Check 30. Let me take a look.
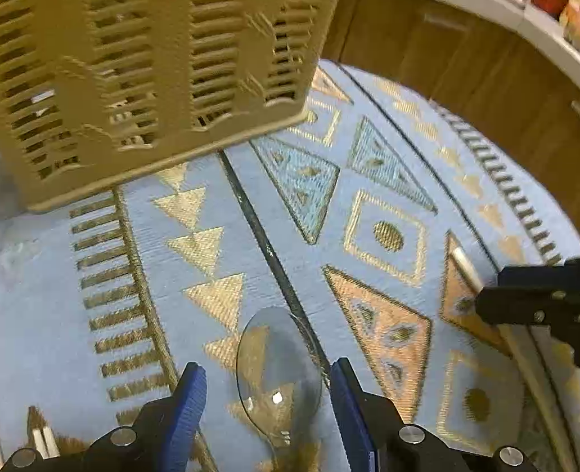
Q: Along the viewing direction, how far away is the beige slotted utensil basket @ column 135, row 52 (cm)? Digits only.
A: 11.9
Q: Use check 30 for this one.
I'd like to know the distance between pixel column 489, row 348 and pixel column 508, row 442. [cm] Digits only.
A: 5.4
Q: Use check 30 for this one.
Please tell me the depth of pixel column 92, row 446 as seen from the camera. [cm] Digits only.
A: 6.1
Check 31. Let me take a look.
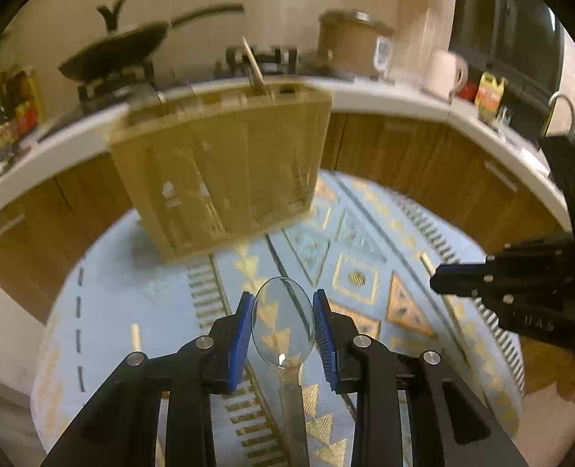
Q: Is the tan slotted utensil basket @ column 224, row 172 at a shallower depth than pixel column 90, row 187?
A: Yes.
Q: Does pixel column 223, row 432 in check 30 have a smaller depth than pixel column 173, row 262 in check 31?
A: Yes.
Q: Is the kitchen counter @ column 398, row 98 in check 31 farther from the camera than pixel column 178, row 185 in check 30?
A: Yes.
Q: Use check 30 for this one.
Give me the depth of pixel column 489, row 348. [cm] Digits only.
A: 16.1
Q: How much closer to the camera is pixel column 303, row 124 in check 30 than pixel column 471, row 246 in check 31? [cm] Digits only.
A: 4.4
